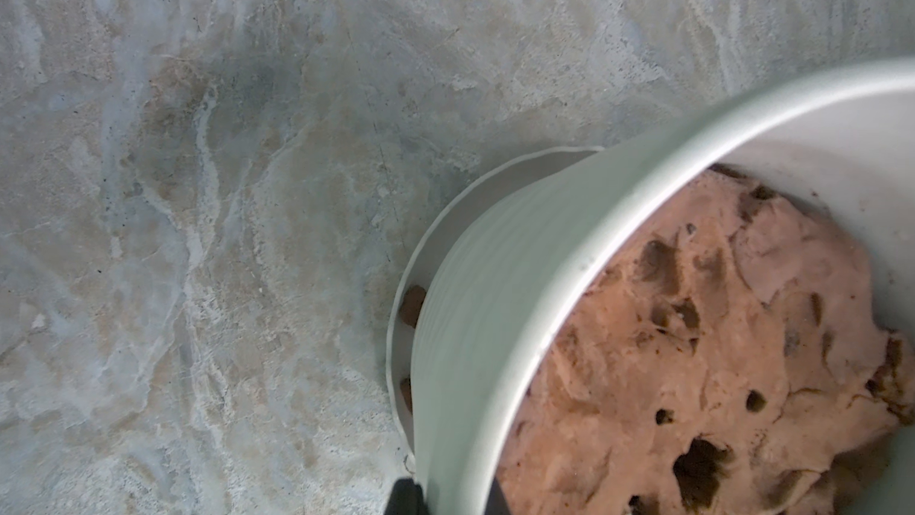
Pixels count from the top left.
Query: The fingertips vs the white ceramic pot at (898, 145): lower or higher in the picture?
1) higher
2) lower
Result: 2
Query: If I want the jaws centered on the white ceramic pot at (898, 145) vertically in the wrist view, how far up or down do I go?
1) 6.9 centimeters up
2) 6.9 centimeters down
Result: 1
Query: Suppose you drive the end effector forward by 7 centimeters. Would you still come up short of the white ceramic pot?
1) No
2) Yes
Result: 1
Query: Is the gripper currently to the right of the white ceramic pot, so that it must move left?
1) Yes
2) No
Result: 2
